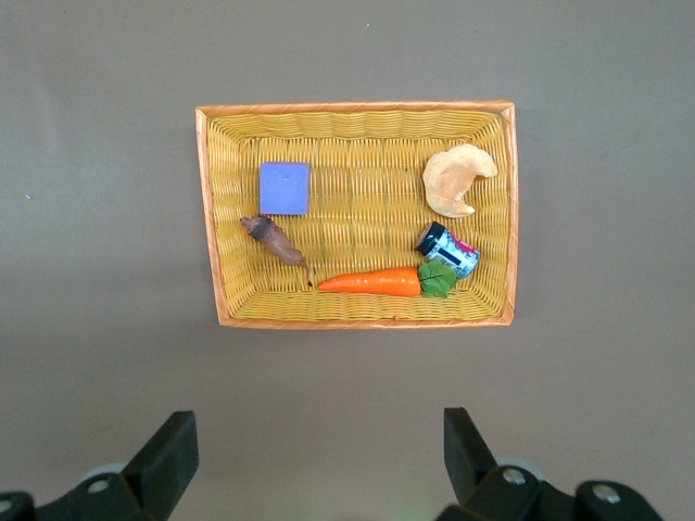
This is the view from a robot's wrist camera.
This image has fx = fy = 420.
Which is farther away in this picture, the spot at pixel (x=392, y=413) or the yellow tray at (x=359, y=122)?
spot at pixel (x=392, y=413)
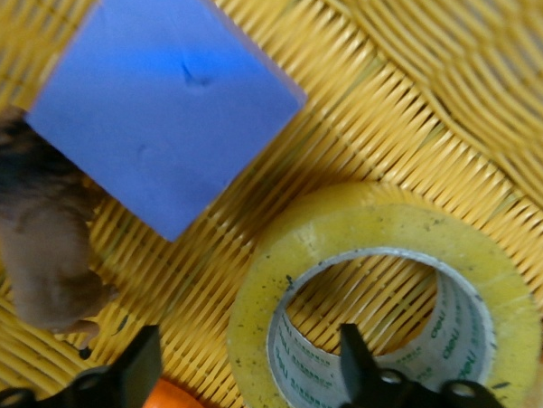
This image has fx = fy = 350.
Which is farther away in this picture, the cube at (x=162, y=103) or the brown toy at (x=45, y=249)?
brown toy
